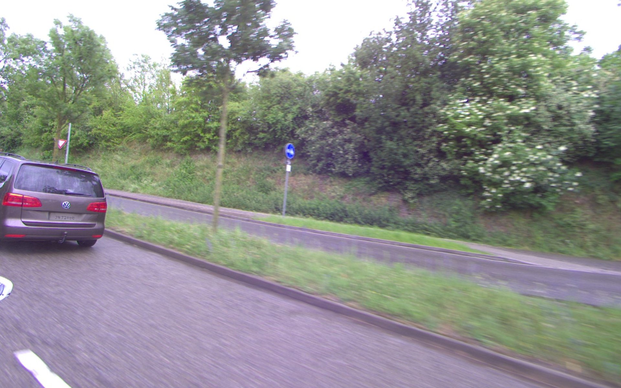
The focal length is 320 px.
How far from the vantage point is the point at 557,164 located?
12.2 m

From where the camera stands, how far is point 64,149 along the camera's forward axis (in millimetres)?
29088

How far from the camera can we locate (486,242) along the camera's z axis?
1224 cm

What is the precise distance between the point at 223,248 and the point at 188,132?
17.2 m

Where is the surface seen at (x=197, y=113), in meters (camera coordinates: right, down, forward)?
(-7.87, -5.89, 21.95)

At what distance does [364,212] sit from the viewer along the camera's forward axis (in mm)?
14808

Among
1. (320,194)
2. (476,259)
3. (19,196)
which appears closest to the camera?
(19,196)

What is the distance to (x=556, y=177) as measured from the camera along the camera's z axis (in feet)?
40.1

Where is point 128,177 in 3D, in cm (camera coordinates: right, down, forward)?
(-1376, -178, 2392)

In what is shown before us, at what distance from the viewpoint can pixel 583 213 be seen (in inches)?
478

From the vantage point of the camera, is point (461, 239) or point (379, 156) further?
point (379, 156)

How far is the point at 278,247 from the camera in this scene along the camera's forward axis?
6965 millimetres

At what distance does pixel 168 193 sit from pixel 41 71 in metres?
10.5

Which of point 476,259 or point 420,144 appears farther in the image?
point 420,144

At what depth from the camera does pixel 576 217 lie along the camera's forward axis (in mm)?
11890

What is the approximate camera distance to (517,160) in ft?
40.8

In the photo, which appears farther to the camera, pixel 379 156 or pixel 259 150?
pixel 259 150

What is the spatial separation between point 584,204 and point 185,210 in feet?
54.3

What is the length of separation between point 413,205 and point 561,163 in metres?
5.57

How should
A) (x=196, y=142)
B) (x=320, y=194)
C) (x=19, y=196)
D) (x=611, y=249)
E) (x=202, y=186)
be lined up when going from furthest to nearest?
(x=196, y=142), (x=202, y=186), (x=320, y=194), (x=611, y=249), (x=19, y=196)

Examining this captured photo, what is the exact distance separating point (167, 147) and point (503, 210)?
2232cm

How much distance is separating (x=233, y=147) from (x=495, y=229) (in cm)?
1581

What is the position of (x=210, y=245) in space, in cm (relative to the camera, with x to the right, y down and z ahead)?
(-209, 86, 658)
